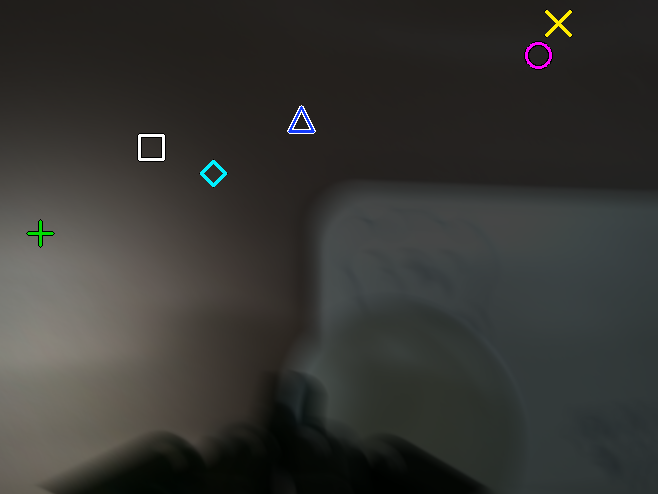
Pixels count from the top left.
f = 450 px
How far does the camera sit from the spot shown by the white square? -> 26.8 cm.
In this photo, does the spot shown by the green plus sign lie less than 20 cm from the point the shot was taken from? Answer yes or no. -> No.
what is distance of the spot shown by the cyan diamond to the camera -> 27.4 cm.
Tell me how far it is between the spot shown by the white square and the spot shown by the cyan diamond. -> 3.9 cm.
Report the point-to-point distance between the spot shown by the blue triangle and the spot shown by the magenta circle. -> 17.9 cm.
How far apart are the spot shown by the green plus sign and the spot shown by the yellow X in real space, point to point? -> 37.1 cm.
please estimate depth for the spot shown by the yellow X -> 32.6 cm.
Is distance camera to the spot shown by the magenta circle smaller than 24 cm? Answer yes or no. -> No.
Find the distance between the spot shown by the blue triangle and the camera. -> 28.6 cm.
